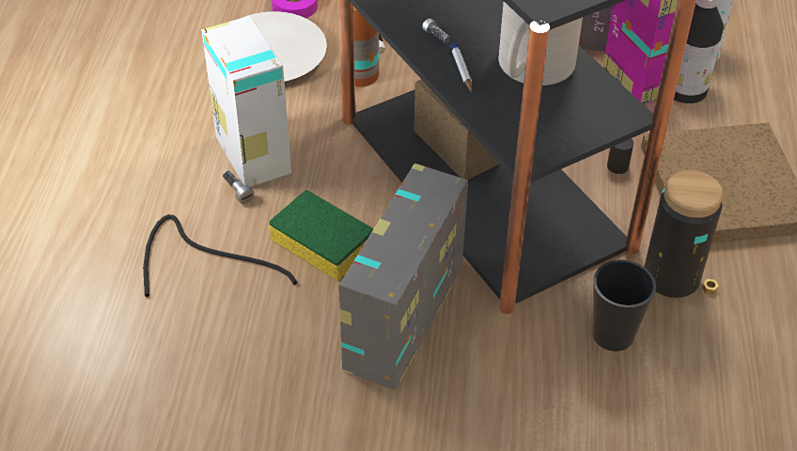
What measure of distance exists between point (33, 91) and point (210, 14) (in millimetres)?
283

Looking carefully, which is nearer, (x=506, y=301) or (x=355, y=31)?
(x=506, y=301)

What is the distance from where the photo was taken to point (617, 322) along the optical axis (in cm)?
136.8

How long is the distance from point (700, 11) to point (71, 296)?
0.867 m

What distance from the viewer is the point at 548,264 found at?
149.1cm

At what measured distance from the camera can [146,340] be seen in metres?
1.420

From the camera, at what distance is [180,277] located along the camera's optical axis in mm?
1484

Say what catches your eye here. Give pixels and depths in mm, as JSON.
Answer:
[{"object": "bolt", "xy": [435, 30], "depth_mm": 1452}, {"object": "box", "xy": [402, 275], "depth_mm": 1292}]

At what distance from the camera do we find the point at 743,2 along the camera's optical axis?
6.099 feet

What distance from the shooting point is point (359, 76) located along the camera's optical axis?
5.600 ft

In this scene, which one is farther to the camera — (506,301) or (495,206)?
(495,206)

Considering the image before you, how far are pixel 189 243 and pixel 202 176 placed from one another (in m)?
0.120

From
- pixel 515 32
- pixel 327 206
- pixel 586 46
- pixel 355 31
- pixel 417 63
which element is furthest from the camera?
pixel 586 46

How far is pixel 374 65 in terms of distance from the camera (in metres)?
1.705

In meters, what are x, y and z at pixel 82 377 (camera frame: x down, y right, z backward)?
(0.169, -0.352, -1.385)

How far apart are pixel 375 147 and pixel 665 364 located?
47.7 cm

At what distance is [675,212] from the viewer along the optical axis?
1.374m

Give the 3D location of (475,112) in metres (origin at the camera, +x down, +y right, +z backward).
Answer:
(-0.125, 0.084, -1.373)
